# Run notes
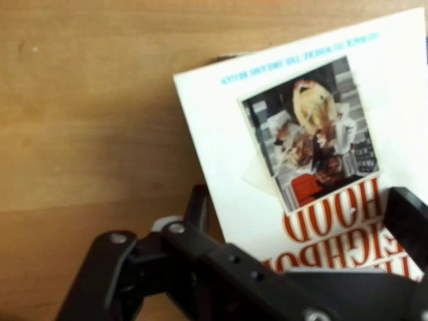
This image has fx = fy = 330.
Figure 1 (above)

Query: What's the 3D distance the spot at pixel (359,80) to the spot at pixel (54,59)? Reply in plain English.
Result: Looks like 146 millimetres.
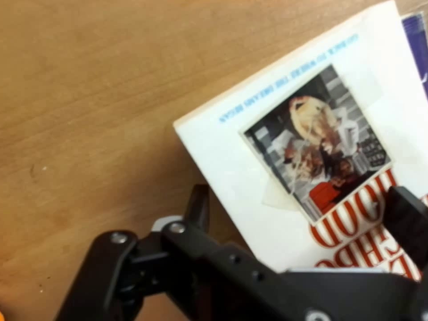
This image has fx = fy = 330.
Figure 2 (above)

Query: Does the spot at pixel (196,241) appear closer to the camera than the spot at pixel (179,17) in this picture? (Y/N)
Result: Y
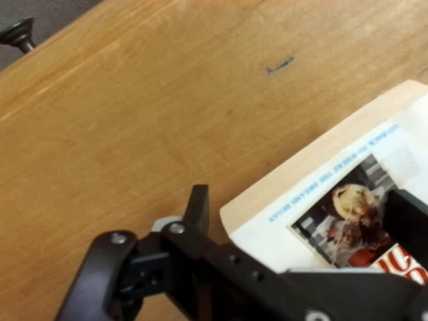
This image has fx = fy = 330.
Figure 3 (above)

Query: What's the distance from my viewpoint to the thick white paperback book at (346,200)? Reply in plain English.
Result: Roughly 149 millimetres from the viewpoint.
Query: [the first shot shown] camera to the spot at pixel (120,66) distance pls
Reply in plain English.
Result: Roughly 172 millimetres from the viewpoint.
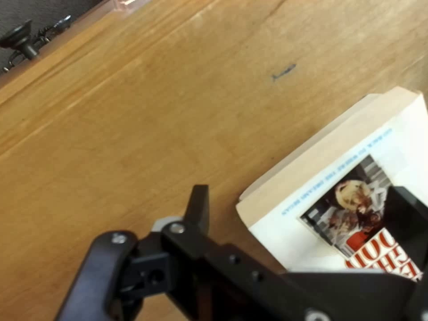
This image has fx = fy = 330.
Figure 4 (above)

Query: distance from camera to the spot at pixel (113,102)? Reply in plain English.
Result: I'd say 160 millimetres.
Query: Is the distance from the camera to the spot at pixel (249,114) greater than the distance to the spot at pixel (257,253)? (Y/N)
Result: N
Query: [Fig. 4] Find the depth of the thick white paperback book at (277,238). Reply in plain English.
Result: The depth is 171 millimetres.
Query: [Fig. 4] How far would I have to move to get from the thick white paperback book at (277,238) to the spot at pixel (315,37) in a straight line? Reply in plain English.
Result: About 109 millimetres, straight-line.
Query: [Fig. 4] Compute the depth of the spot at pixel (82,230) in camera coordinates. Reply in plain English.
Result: Looks like 189 millimetres.
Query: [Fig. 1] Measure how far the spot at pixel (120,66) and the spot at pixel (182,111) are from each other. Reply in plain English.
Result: Close to 39 millimetres.
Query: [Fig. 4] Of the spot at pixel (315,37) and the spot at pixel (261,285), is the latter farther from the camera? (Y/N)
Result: N
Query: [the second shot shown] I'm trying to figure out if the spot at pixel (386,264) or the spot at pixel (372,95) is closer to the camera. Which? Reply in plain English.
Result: It looks like the spot at pixel (372,95) is nearer.
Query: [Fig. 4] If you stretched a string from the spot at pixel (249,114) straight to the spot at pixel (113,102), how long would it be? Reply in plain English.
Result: 71 millimetres
